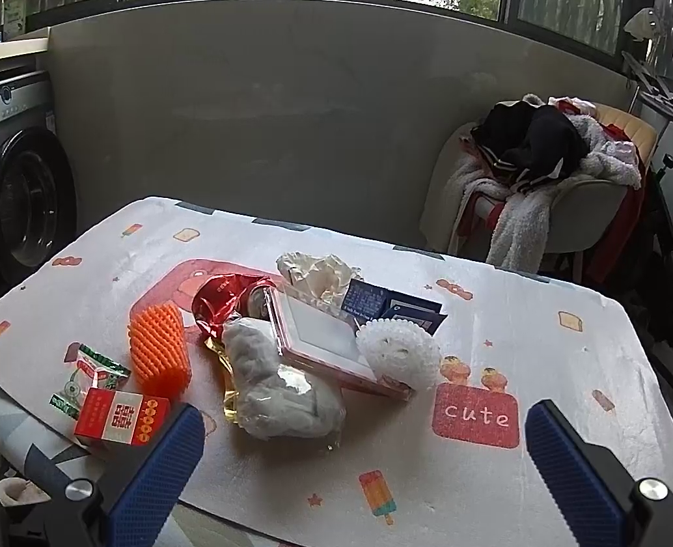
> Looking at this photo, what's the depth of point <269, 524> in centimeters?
27.0 cm
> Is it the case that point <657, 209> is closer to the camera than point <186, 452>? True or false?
false
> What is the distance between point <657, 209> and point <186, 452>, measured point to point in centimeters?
146.8 cm
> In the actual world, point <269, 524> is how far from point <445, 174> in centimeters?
122.8 cm
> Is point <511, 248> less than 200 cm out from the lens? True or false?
true
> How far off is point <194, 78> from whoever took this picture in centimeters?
109.5 cm
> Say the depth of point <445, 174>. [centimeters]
129.2 cm
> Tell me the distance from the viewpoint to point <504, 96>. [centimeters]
126.7 cm
